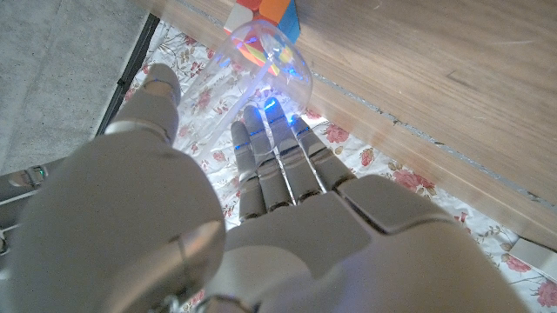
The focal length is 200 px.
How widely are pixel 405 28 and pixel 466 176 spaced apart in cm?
29.6

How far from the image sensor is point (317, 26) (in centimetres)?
18.8

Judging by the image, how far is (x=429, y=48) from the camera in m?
0.135

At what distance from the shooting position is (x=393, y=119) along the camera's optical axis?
0.276 metres

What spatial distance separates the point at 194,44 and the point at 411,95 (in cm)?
69.3

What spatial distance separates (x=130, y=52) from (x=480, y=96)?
102.3cm

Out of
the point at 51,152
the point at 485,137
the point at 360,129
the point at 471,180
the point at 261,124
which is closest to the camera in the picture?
the point at 261,124

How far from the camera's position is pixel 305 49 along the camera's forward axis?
0.802 feet

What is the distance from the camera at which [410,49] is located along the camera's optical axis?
145mm

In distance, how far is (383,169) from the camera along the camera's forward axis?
514 mm

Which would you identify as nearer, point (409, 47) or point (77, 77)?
point (409, 47)

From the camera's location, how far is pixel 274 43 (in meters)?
0.127

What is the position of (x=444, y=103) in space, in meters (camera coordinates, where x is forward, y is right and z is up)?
(0.178, 0.156, 0.049)

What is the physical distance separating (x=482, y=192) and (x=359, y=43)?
1.157 feet

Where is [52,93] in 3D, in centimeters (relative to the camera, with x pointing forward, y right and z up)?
(64.8, -73.6, 20.6)

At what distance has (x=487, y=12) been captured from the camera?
0.097 m

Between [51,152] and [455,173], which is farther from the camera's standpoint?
[51,152]

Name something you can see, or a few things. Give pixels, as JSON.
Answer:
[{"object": "clear bottle", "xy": [260, 60]}]
